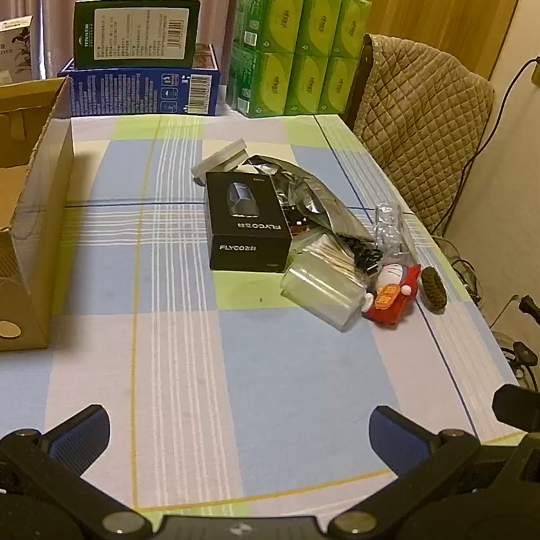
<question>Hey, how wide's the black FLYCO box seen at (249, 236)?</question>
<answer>approximately 8.3 cm</answer>
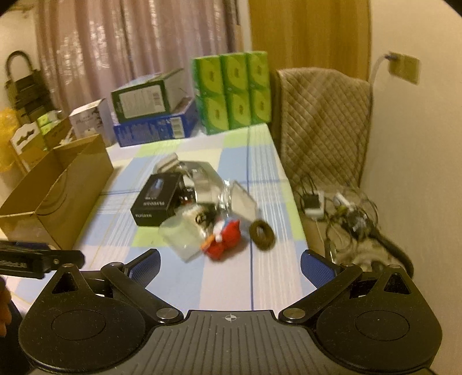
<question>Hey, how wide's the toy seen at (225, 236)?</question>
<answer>approximately 4.2 cm</answer>
